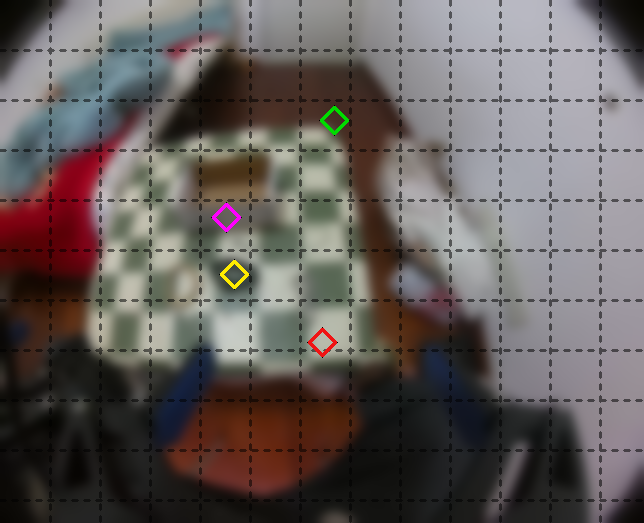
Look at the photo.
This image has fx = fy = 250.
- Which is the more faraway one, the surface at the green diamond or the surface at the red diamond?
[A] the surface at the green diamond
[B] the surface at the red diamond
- A
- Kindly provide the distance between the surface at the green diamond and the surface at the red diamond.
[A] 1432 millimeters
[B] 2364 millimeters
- A
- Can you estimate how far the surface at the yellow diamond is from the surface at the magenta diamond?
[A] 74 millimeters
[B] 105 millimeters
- B
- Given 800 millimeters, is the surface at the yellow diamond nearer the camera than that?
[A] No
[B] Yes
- B
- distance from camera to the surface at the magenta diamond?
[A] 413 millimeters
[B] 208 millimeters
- A
